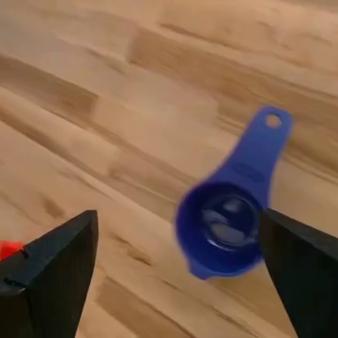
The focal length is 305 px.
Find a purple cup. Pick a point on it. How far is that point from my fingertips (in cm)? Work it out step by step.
Where the fingertips would meet: pixel (181, 221), depth ~ 10.9 cm
Purple cup: pixel (226, 218), depth ~ 25.5 cm
Ahead = object depth - fingertip depth = 25.5 - 10.9 = 14.6 cm
Right of the fingertips ~ 5.2 cm
Down from the fingertips ~ 2.2 cm
Distance = sqrt(ahead**2 + right**2 + down**2) = sqrt(14.6**2 + 5.2**2 + 2.2**2) = 15.7 cm
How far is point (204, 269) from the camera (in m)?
0.242
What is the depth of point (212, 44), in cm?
28.4
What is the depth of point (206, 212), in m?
0.258
